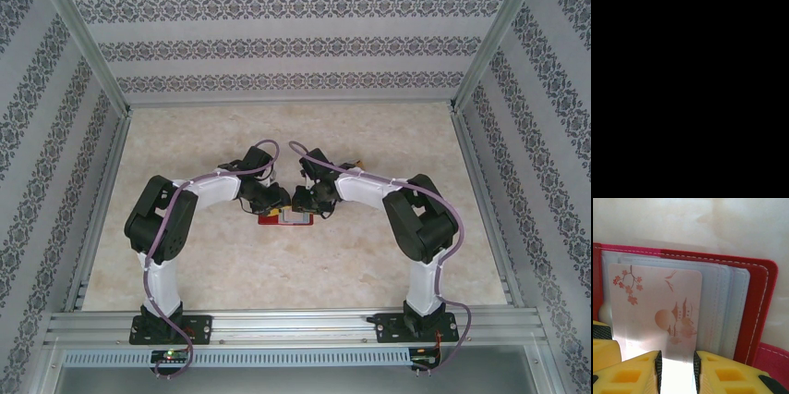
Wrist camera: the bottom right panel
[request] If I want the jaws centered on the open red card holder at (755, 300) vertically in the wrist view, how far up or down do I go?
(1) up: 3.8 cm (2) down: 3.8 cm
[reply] 1
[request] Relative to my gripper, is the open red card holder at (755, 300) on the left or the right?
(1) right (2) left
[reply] 1
